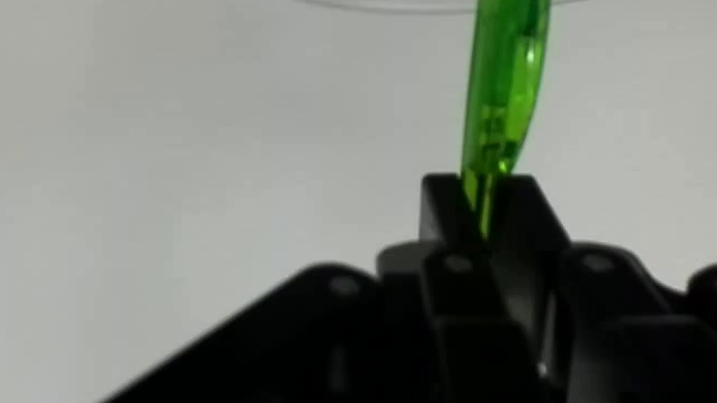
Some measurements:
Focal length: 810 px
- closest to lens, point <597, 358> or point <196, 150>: Point <597, 358>.
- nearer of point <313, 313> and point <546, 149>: Point <313, 313>.
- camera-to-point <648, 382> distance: 97 mm.
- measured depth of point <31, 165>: 381 mm.
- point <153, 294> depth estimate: 390 mm.
